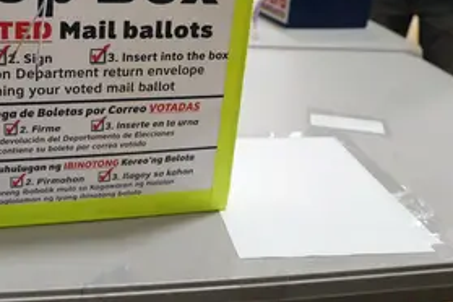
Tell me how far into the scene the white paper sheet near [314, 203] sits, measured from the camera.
98.6cm.
